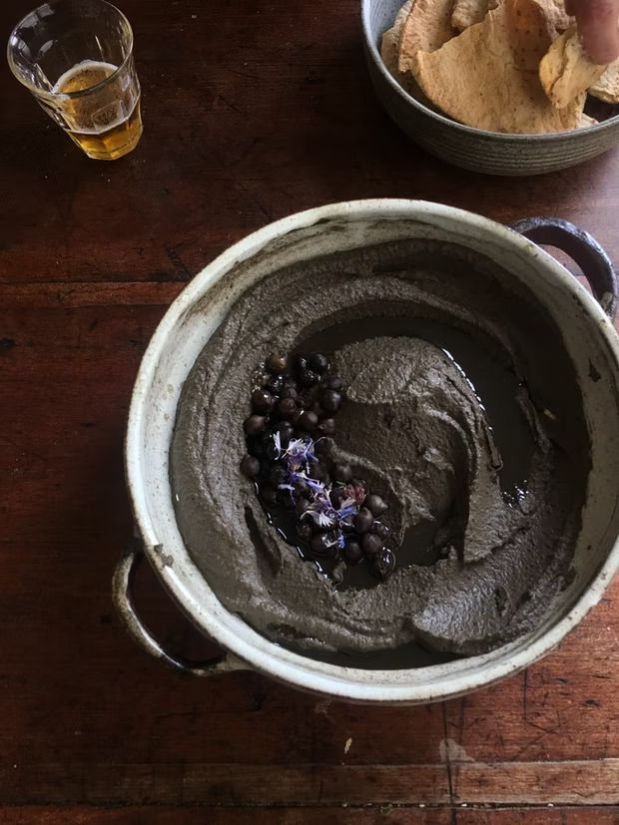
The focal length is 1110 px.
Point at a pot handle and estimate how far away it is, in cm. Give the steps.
Position in the image: (141, 629)
Endpoints: (114, 571), (204, 675)
Size in the image = sqrt((204 - 114)^2 + (675 - 571)^2) = 138 px
True size ≈ 7.0 cm
Distance = focal length * true size / size in the image = 1110 * 7.0 / 138 = 56.3 cm
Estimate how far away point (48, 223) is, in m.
0.714
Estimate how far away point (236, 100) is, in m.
0.738
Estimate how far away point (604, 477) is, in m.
0.605
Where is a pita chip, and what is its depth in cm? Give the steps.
Position in the image: (567, 70)
Endpoints: (561, 108), (574, 26)
Size in the image = sqrt((574 - 561)^2 + (108 - 26)^2) = 83 px
True size ≈ 4.7 cm
Distance = focal length * true size / size in the image = 1110 * 4.7 / 83 = 62.9 cm
